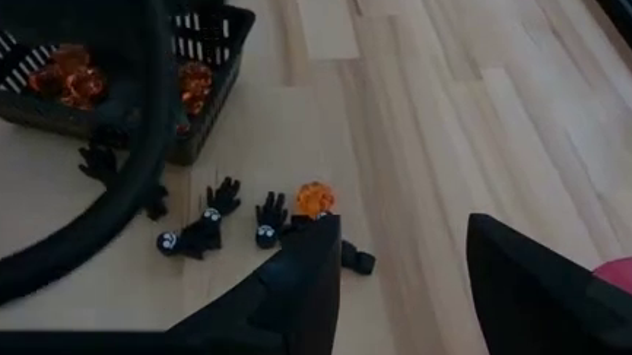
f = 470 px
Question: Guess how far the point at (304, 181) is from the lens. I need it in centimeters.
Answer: 30.9

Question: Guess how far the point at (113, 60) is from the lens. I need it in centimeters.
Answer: 35.5

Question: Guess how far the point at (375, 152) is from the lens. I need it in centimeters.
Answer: 32.4

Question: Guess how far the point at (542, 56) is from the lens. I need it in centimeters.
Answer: 38.6

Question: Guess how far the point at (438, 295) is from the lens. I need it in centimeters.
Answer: 27.1

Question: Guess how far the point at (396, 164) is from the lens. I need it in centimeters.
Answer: 31.9

